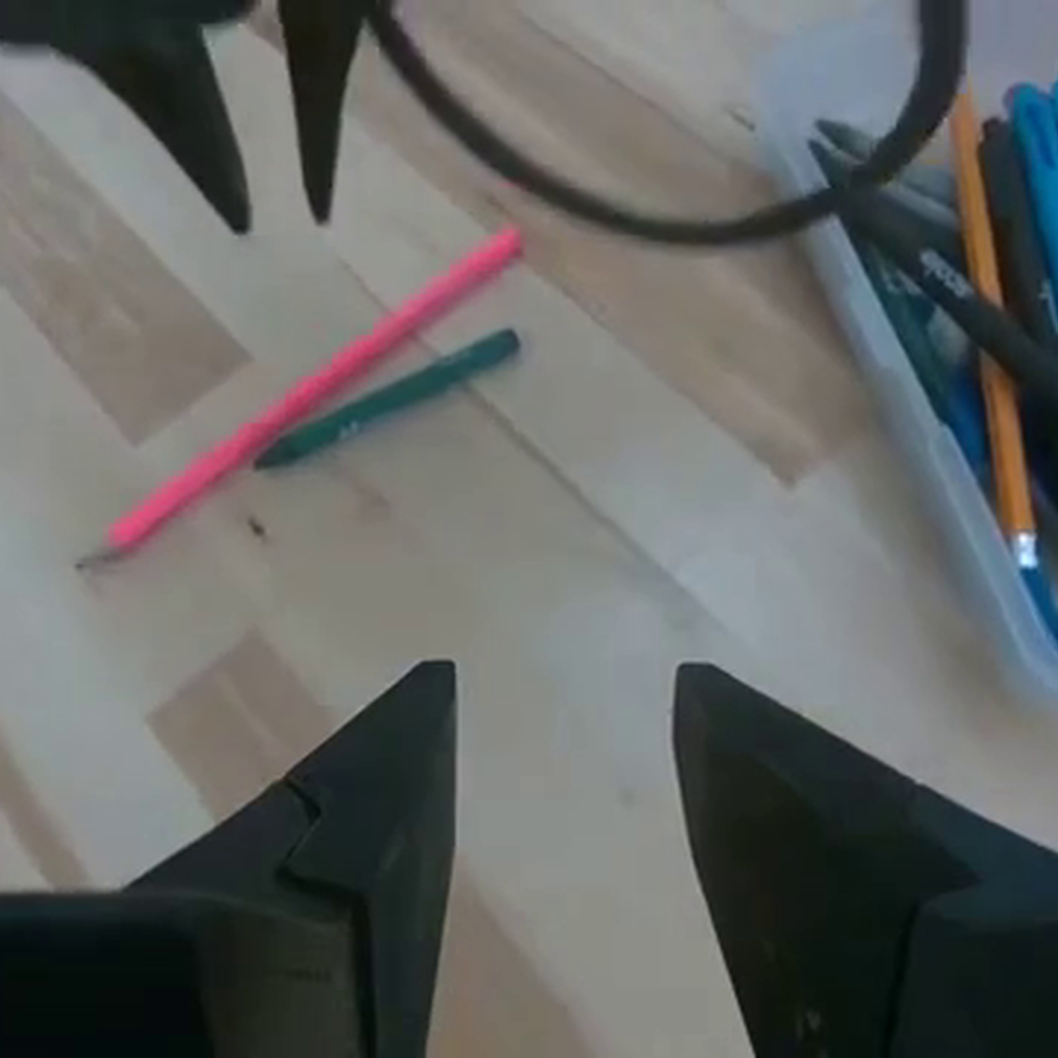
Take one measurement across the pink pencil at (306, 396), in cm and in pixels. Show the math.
True size ≈ 17.0 cm
Opposite edges: (84, 565), (518, 237)
Size in pixels = √((518 − 84)² + (565 − 237)²) = 544 px
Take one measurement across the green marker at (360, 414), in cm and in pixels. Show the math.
True size ≈ 9.0 cm
Opposite edges: (254, 466), (519, 339)
Size in pixels = √((519 − 254)² + (466 − 339)²) = 294 px
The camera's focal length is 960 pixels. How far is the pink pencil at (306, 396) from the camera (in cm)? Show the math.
Depth = focal length × true size ÷ size in pixels = 960 × 17.0 ÷ 544 = 30.0 cm
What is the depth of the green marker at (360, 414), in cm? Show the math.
Depth = focal length × true size ÷ size in pixels = 960 × 9.0 ÷ 294 = 29.4 cm
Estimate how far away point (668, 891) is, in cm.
23.2
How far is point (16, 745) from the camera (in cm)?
26.0
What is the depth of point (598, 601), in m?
0.263
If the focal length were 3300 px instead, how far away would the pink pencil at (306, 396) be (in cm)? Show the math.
Depth = focal length × true size ÷ size in pixels = 3300 × 17.0 ÷ 544 = 103.1 cm
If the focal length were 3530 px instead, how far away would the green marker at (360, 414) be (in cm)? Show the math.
Depth = focal length × true size ÷ size in pixels = 3530 × 9.0 ÷ 294 = 108.1 cm
